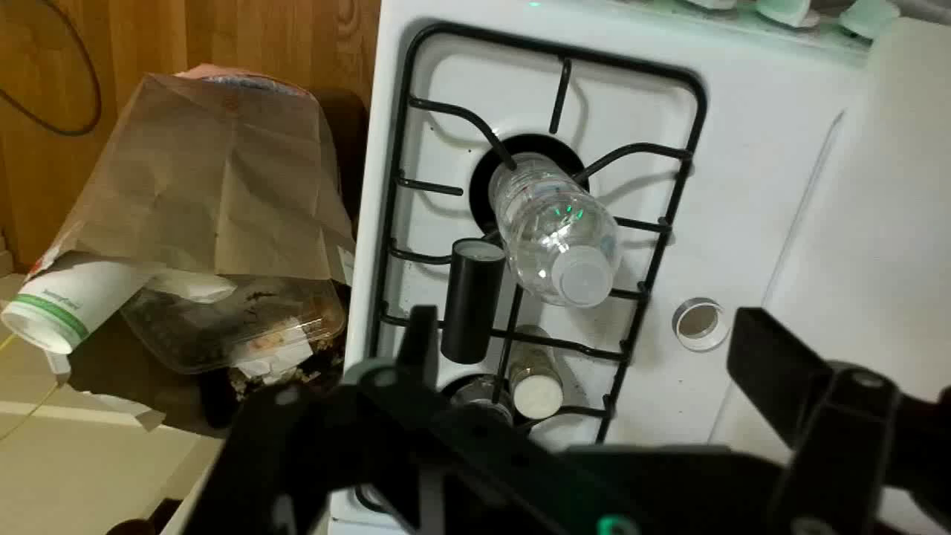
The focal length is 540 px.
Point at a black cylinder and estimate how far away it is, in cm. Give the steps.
Pixel: (472, 300)
Edges: (463, 364), (481, 239)
Size in the image = √((481 - 463)² + (364 - 239)²) = 126 px
True size ≈ 10.0 cm
Depth = focal length · true size / size in the image = 540 · 10.0 / 126 = 42.9 cm
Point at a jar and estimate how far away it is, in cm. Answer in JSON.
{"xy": [536, 391], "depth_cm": 42.8}
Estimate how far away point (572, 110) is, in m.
0.42
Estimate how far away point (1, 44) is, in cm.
117.9
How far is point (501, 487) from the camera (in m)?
0.08
